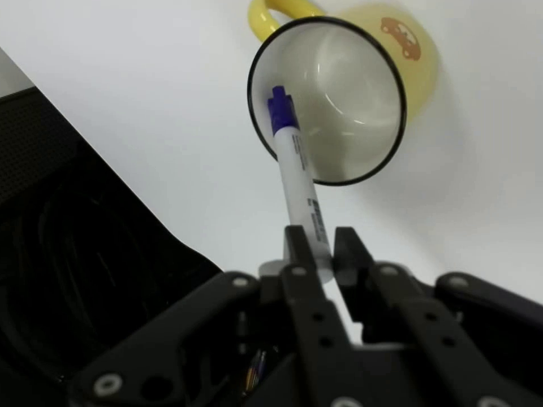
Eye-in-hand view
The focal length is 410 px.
> Depth check: is the point at (306, 176) in front of the point at (542, 46) from the camera's point of view? Write 1 for yes and 0 for no.
1
> Straight-line distance, the point at (391, 288) to the point at (294, 86)? (in inches)
A straight line from the point at (391, 288) to the point at (294, 86) would be 7.5in long.
> If you measured straight from the point at (499, 377) to the point at (161, 176) with a ruler, what would you get? (in inches)
The distance separating the point at (499, 377) and the point at (161, 176) is roughly 18.2in.
> How far back from the lens is the point at (294, 86)? (in inches)
The point at (294, 86) is at a depth of 11.0in.
